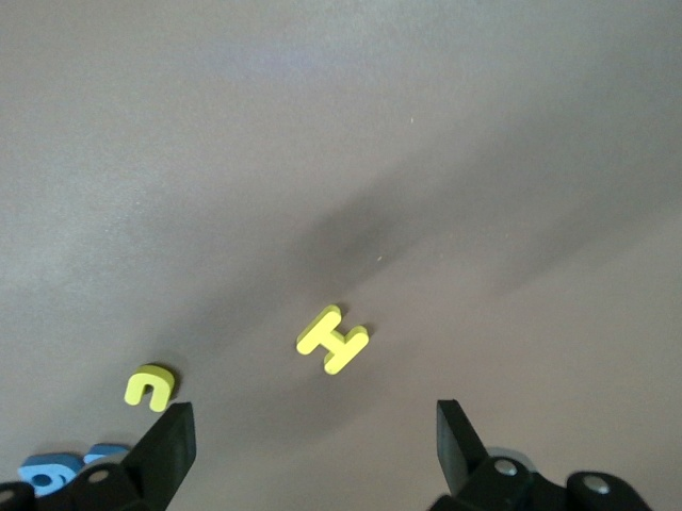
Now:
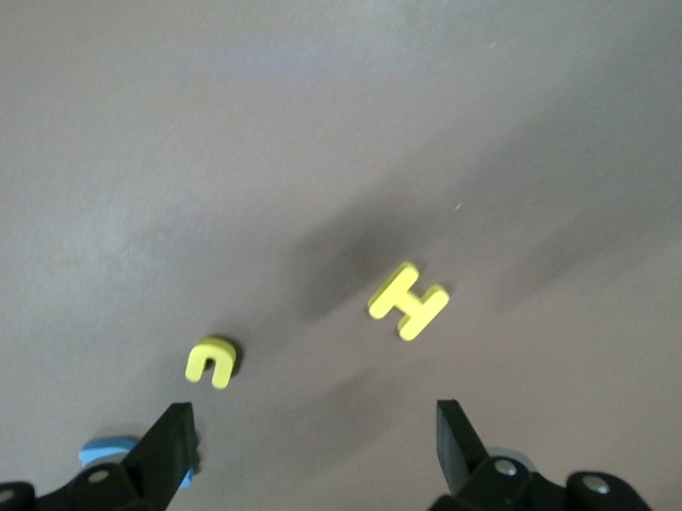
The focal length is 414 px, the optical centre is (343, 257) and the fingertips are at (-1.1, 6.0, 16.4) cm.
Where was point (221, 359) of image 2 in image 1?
[159, 385]
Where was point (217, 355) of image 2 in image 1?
[156, 381]
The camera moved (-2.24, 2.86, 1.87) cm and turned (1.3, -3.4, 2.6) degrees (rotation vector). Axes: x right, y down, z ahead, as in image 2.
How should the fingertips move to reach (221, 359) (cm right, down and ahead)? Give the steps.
Same point in image 1: (159, 385)
Lens distortion: small
Without the rotation = (159, 385) rotated by (-1.3, 3.4, -2.6) degrees = (192, 400)
Shift in y = 400 - 359 = 41 px
Pixels from centre = 400 - 257 = 143 px
Depth = (focal length * move down - pixels from centre * move ahead) / shift = (414 * 2.86 - 143 * 1.87) / 41 = (1184.04 - 267.41) / 41 = 916.63 / 41 = 22.4 cm
Right of the camera = (x - centre x) * depth / focal length = (221 - 343) * 22.4 / 414 = -6.6 cm
Down from the camera = (y - centre y) * depth / focal length = (359 - 257) * 22.4 / 414 = 5.5 cm
Offset = (right, down, depth) - fingertips = (-6.6, 5.5, 22.4) - (-1.1, 6.0, 16.4) = (-5.5, -0.5, 6.0) cm
Between the fingers? no
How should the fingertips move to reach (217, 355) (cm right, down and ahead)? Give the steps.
Same point in image 1: (156, 381)
Lens distortion: small
Without the rotation = (156, 381) rotated by (-1.3, 3.4, -2.6) degrees = (189, 396)
Shift in y = 396 - 355 = 41 px
Pixels from centre = 396 - 257 = 139 px
Depth = (focal length * move down - pixels from centre * move ahead) / shift = (414 * 2.86 - 139 * 1.87) / 41 = (1184.04 - 259.93) / 41 = 924.11 / 41 = 22.5 cm
Right of the camera = (x - centre x) * depth / focal length = (217 - 343) * 22.5 / 414 = -6.8 cm
Down from the camera = (y - centre y) * depth / focal length = (355 - 257) * 22.5 / 414 = 5.3 cm
Offset = (right, down, depth) - fingertips = (-6.8, 5.3, 22.5) - (-1.1, 6.0, 16.4) = (-5.7, -0.7, 6.1) cm
Between the fingers? no
